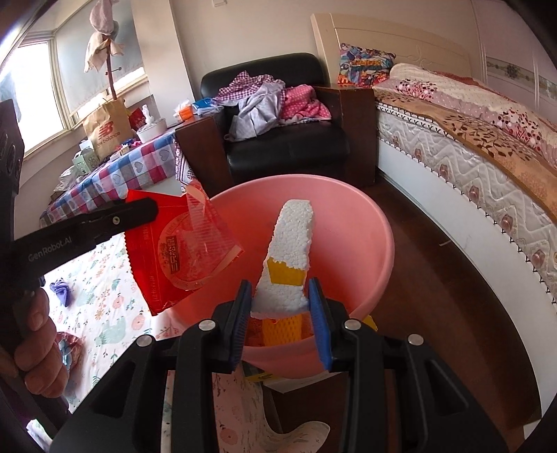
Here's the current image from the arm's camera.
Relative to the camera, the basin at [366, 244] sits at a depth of 0.21 m.
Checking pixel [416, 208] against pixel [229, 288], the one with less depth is pixel [229, 288].
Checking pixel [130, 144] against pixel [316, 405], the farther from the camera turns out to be pixel [130, 144].
